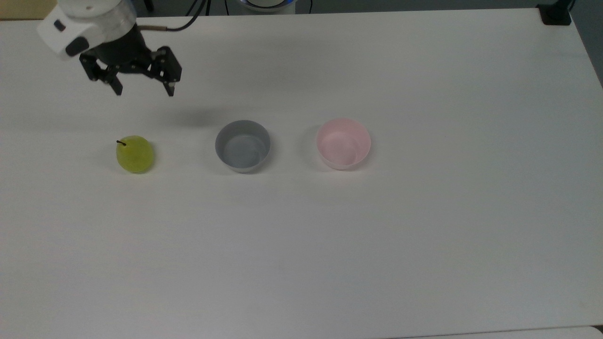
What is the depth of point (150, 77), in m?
0.689
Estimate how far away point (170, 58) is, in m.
0.672
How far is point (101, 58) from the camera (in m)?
0.625
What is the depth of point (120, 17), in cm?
56.4
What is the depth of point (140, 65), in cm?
67.1
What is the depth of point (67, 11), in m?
0.535
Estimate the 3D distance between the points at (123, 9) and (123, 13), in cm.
0.5
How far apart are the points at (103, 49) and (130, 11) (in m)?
0.070
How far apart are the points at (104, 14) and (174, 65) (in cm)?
15.4
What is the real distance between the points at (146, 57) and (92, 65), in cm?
9.8
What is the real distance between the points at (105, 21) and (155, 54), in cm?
11.2
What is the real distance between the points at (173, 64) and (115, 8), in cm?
14.5
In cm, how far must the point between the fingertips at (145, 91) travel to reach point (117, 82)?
4.8
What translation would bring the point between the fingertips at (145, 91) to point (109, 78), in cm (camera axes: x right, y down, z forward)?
-4.1, -1.1, -5.1
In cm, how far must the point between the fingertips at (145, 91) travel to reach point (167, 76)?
7.4
